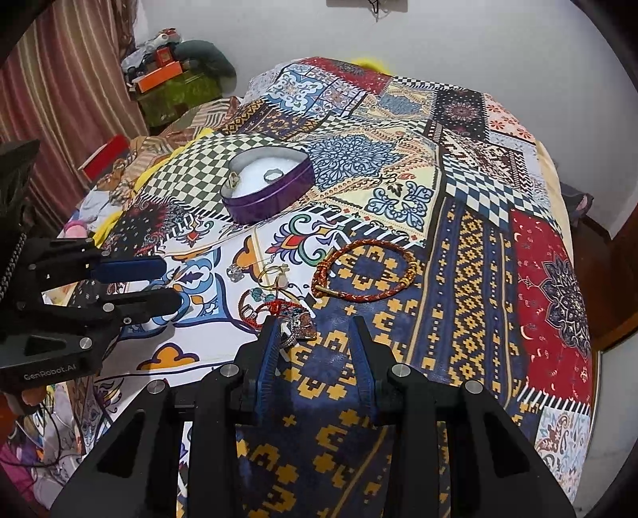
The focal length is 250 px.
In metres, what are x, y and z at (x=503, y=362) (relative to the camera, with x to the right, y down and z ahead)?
(0.121, 0.062, 0.110)

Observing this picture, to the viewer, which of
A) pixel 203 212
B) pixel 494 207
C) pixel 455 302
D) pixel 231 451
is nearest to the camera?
pixel 231 451

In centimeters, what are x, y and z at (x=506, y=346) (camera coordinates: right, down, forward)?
(13.1, 5.6, 11.9)

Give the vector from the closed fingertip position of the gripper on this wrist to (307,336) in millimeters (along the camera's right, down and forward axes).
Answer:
(-3, 4, 4)

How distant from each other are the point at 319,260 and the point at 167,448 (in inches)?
5.60

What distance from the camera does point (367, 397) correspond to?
0.244ft

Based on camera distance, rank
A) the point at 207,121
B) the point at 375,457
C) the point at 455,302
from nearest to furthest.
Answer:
the point at 375,457 < the point at 455,302 < the point at 207,121

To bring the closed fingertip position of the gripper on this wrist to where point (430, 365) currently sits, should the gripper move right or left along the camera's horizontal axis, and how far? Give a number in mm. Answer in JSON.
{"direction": "right", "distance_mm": 62}

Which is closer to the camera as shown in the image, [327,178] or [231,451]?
[231,451]

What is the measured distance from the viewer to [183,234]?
253 mm

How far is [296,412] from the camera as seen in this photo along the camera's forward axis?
0.326ft

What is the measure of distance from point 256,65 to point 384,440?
1.782 metres

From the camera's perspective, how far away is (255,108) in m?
0.425

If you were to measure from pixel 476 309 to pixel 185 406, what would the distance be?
17.2cm

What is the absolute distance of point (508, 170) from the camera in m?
0.340

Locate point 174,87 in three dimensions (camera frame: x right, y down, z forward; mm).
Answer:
(-827, -1069, 1033)

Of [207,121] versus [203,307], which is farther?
[207,121]

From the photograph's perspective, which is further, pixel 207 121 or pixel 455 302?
pixel 207 121

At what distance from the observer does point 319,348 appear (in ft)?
0.420

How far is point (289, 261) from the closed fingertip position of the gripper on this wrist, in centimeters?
5.7

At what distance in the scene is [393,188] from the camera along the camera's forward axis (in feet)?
0.655

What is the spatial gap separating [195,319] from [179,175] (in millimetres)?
276

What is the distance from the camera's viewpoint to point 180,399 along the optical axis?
0.063 m

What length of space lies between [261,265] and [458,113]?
0.624m

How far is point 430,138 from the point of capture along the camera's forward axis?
31.7 cm

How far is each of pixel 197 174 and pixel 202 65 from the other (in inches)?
57.54

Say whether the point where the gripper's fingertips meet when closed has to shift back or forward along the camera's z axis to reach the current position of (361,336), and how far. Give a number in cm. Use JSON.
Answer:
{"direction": "back", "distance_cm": 2.8}
